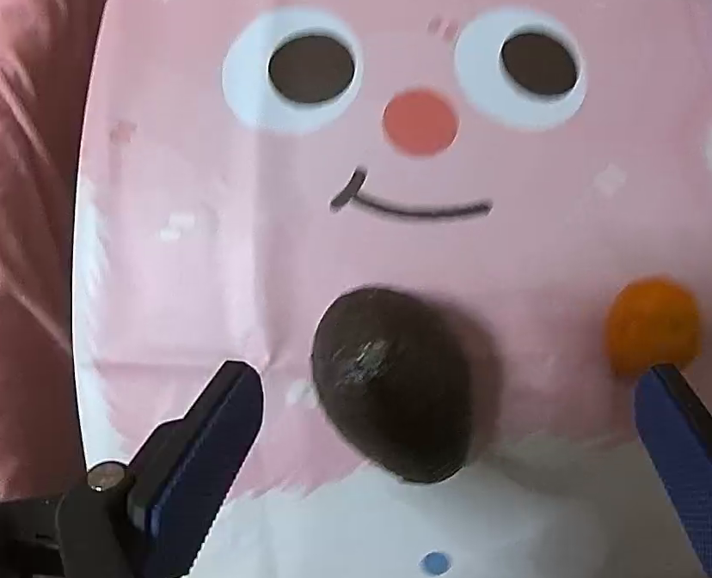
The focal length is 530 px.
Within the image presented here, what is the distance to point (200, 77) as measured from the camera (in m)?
0.234

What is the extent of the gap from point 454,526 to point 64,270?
0.435 meters

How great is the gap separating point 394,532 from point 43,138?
0.456 metres

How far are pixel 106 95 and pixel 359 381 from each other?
18.9 cm

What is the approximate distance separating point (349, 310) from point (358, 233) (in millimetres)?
55

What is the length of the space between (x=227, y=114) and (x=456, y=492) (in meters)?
0.198

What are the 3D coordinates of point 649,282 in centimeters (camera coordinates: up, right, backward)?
(0.1, 12.4, -20.1)

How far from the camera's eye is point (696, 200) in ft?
0.741

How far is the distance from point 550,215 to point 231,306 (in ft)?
0.484

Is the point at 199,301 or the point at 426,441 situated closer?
the point at 426,441

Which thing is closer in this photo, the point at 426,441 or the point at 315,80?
the point at 426,441

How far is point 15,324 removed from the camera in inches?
16.10

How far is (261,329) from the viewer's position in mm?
225

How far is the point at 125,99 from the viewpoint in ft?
0.767

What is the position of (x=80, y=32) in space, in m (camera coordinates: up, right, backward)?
(0.253, -0.301, -0.455)

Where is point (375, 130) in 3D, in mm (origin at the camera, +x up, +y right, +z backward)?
(71, 8, -231)

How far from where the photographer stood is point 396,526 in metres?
0.218

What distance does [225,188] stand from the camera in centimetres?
23.0

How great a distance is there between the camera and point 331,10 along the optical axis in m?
0.236

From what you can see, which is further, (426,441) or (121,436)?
(121,436)

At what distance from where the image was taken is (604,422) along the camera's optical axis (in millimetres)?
219
